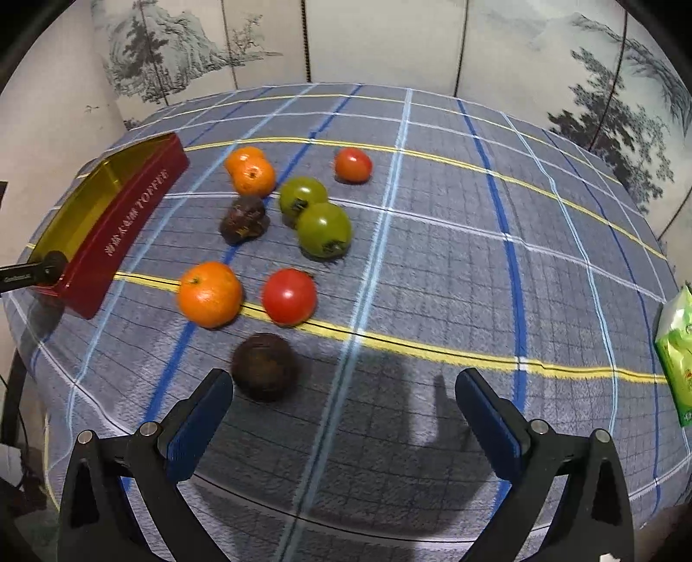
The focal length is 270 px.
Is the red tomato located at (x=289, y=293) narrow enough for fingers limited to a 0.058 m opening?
Yes
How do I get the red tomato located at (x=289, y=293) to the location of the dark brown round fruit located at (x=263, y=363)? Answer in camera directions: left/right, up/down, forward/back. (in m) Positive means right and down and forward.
[-0.010, +0.034, -0.017]
